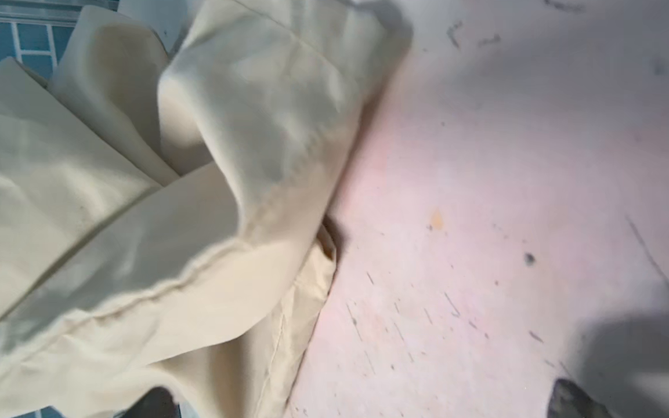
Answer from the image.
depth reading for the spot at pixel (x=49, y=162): 209 millimeters.
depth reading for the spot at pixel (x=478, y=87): 107 millimeters.
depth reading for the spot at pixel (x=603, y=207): 86 millimeters.
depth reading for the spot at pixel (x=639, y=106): 77 millimeters.
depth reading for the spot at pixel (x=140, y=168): 208 millimeters.
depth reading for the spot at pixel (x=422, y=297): 142 millimeters.
